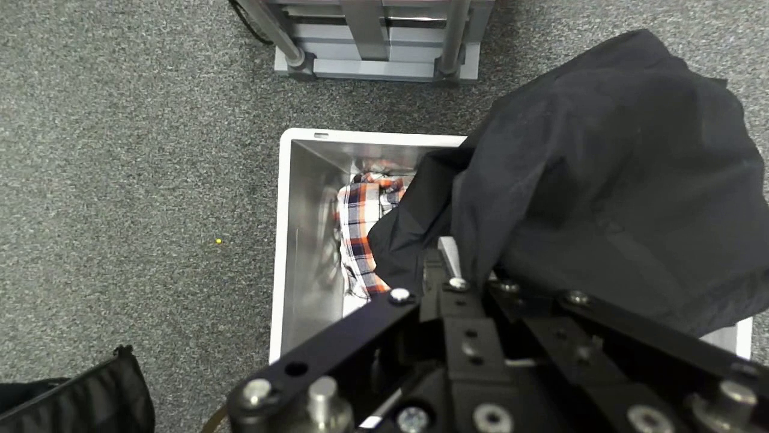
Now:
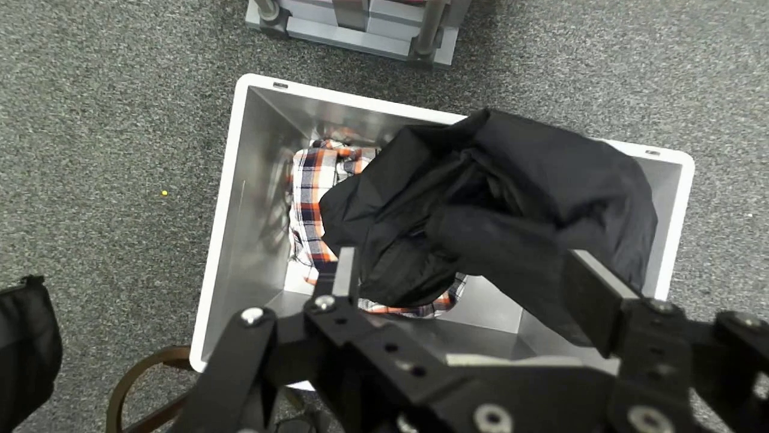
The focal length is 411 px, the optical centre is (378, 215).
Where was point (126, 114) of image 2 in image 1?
[176, 172]
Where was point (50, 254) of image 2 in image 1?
[123, 311]
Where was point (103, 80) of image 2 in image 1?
[153, 144]
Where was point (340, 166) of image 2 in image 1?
[383, 198]
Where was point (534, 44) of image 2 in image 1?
[560, 44]
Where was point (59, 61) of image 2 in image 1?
[113, 132]
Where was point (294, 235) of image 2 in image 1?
[347, 270]
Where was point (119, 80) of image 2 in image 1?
[167, 142]
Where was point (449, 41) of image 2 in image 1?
[472, 56]
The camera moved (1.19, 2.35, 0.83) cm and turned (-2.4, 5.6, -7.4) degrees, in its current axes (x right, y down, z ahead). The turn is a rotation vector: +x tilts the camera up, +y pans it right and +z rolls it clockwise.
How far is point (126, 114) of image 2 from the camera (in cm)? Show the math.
Match in image 1: (176, 172)
Lens distortion: small
With the camera's turn undone = (176, 172) rotated by (2.4, -5.6, 7.4) degrees = (131, 122)
Shift in y = 122 - 114 = 8 px, too small to triangulate
Estimated depth ≈ 127.3 cm
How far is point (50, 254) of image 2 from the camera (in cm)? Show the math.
Match in image 1: (123, 311)
Lens distortion: small
With the camera's turn undone = (123, 311) rotated by (2.4, -5.6, 7.4) degrees = (56, 261)
Shift in y = 261 - 254 = 7 px, too small to triangulate
Estimated depth ≈ 129.1 cm
